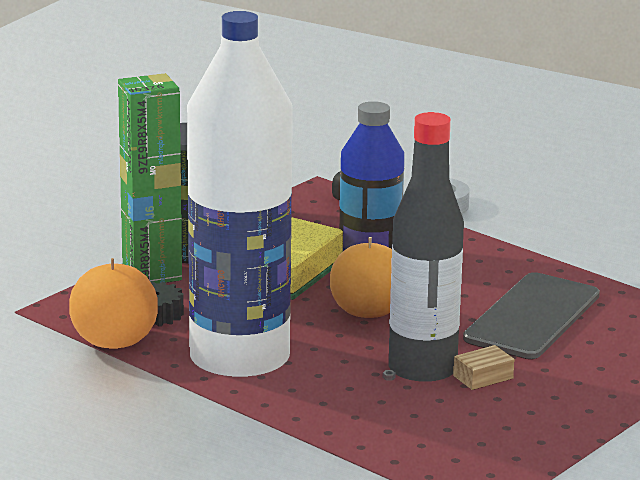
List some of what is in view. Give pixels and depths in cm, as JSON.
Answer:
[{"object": "block", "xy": [483, 367], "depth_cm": 186.1}]

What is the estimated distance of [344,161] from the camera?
2.05m

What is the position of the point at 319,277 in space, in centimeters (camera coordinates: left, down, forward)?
(0.0, 3.5, 205.4)

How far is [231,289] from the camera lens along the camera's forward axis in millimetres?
1847

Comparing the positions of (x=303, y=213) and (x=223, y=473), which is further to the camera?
(x=303, y=213)

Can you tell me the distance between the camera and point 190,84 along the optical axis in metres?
2.52

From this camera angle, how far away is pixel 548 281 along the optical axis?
204.3 centimetres

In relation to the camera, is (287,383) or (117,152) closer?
(287,383)

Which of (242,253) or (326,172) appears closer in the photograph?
(242,253)

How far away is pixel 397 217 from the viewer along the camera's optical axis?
72.38 inches

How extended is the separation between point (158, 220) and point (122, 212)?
4.2 centimetres

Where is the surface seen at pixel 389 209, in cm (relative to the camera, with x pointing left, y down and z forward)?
(-6.6, -2.9, 206.0)

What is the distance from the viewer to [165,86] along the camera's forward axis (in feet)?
6.47

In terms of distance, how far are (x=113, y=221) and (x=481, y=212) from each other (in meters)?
0.37

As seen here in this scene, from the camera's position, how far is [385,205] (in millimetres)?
2056

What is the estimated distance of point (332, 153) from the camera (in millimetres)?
2342

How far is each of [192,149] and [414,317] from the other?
237 mm

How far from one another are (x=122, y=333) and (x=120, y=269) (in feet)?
0.19
